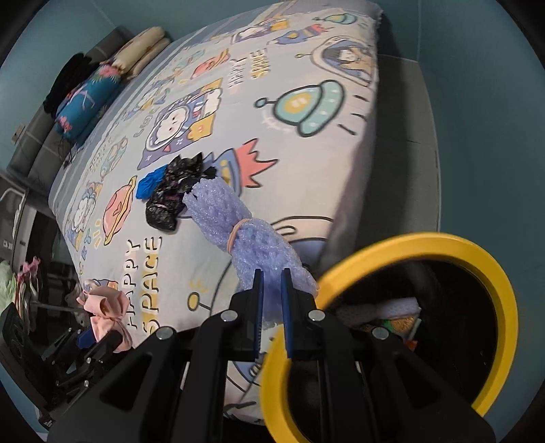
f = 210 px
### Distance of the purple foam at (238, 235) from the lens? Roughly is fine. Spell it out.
One hundred forty-four millimetres

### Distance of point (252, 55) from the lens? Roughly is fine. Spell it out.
Four hundred seventy-seven millimetres

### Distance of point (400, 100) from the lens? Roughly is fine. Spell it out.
Eight hundred twelve millimetres

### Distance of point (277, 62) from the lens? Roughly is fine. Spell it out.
Four hundred fifteen millimetres

